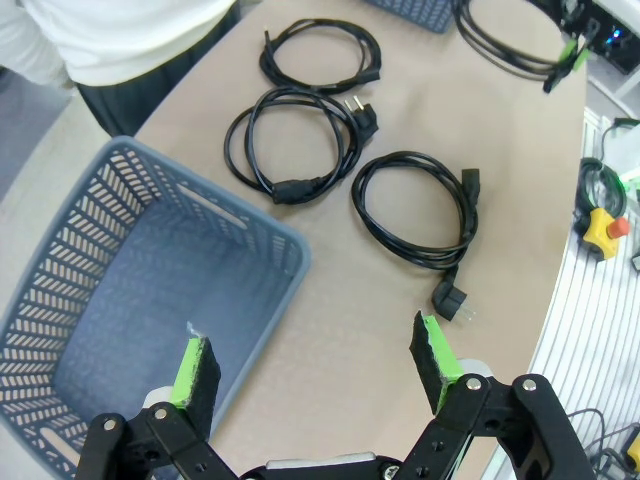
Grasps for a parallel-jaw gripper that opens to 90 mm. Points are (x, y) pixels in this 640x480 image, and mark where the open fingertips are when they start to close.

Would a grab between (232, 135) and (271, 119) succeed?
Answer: No

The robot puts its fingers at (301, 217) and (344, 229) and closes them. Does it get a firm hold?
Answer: No

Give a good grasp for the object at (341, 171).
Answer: [[328, 153], [369, 157]]

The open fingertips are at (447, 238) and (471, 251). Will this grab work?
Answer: Yes

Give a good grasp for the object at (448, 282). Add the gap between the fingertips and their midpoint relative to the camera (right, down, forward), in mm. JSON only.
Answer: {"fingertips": [[403, 276], [418, 237]], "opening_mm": 52, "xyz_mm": [104, 12, 413]}

